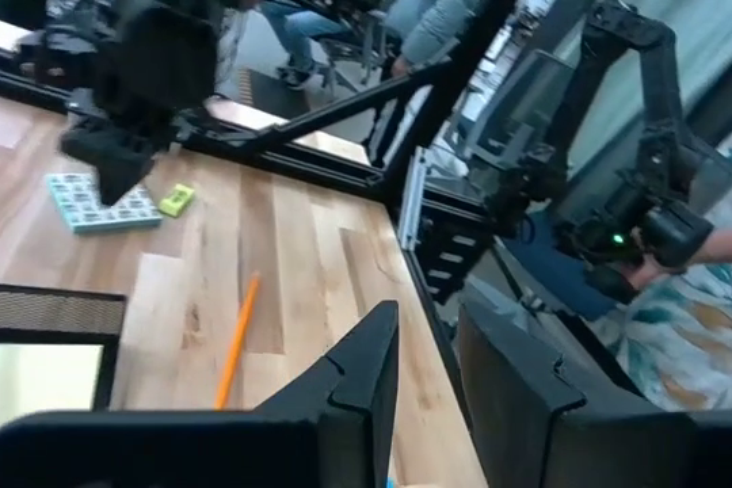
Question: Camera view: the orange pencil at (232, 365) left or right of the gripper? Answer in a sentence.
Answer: To bring the tool in line with the orange pencil at (232, 365), nudge it left.

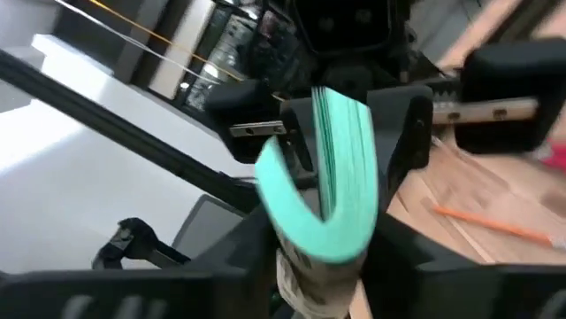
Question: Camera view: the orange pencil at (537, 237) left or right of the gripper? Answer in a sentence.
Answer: To bring the tool in line with the orange pencil at (537, 237), nudge it right.

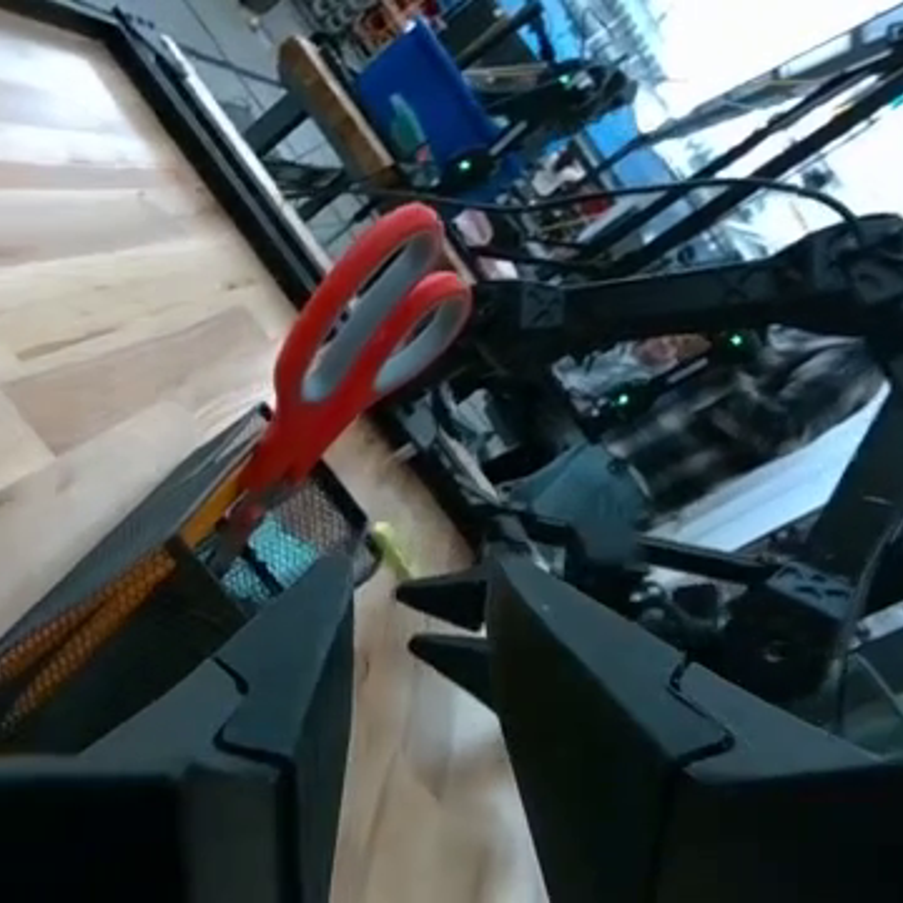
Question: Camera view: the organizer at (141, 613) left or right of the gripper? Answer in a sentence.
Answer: To bring the tool in line with the organizer at (141, 613), nudge it left.

